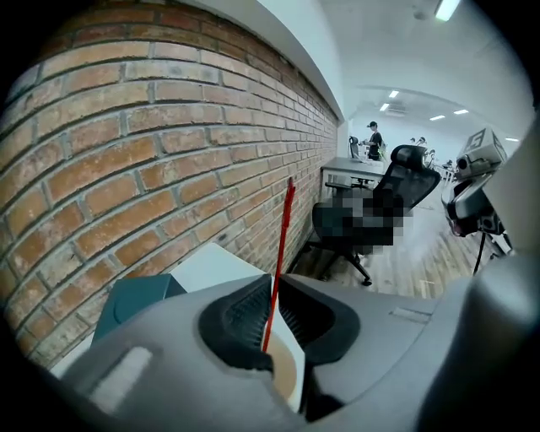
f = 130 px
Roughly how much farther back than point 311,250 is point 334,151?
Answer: 21.6 in.
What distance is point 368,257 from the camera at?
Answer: 44.2 in.
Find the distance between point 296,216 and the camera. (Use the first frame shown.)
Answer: 35.1 in.
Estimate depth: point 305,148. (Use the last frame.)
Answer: 31.6 in.
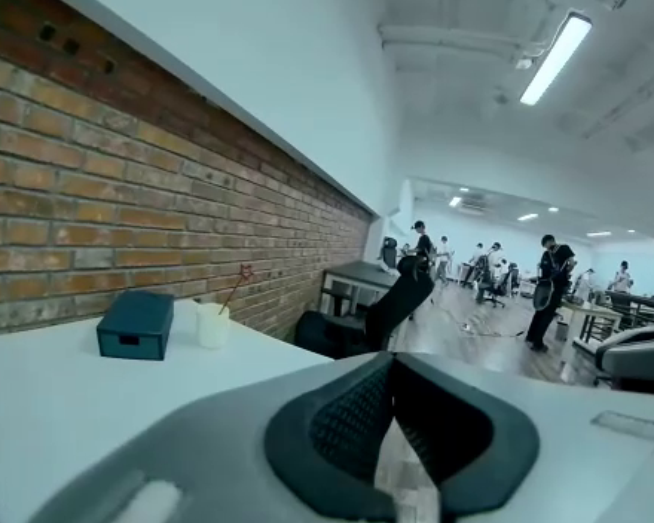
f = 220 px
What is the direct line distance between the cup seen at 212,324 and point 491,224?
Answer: 191.9 in.
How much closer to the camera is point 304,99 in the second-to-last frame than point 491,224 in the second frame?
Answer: 120.9 in.
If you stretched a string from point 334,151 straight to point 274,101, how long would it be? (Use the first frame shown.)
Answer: 70.7 in.
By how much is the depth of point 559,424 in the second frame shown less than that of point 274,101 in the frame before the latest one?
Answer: 16.0 in.
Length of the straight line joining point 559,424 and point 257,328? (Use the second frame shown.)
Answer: 53.3 in.
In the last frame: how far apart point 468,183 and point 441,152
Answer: 23.0 in.
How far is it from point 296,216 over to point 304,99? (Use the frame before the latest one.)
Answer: 31.7 in.
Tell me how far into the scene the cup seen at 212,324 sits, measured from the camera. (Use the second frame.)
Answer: 21.6 in.
